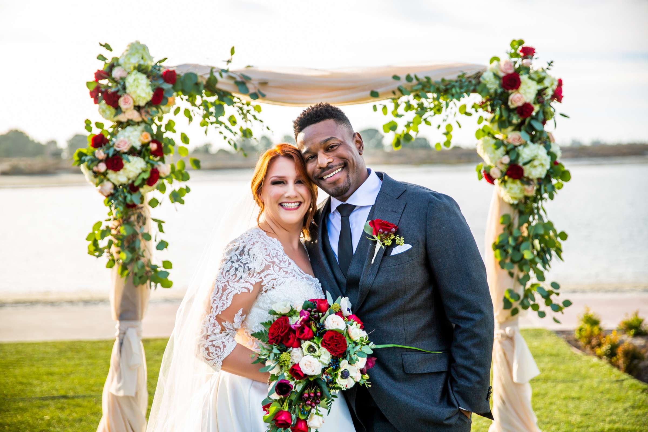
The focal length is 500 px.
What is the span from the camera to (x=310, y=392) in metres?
2.25

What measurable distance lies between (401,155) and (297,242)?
2420cm

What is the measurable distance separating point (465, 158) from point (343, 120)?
28.2 meters

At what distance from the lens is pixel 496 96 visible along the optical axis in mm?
3602

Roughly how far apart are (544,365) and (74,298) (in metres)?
8.22

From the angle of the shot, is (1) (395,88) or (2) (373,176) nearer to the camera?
(2) (373,176)

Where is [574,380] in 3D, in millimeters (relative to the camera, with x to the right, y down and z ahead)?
(2650, 1741, 5258)

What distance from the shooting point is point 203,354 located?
103 inches

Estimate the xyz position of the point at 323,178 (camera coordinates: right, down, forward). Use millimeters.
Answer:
(-4, -217, 2854)

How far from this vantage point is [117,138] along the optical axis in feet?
10.7

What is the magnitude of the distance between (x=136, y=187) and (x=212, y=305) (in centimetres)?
119

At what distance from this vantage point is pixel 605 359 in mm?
5738

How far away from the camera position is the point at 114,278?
3.58 metres

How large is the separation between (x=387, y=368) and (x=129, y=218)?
200 centimetres

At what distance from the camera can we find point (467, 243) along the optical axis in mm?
2549

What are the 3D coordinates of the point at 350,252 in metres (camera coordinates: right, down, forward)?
(0.14, 0.20, 2.72)

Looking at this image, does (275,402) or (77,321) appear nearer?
(275,402)

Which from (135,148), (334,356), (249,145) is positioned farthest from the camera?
(249,145)

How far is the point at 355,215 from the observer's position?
2.84 m

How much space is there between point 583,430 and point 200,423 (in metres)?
3.37

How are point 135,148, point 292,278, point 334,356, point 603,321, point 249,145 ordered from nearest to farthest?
point 334,356 → point 292,278 → point 135,148 → point 249,145 → point 603,321

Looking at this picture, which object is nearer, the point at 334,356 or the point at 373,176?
the point at 334,356

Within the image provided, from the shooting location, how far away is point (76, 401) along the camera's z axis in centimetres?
501
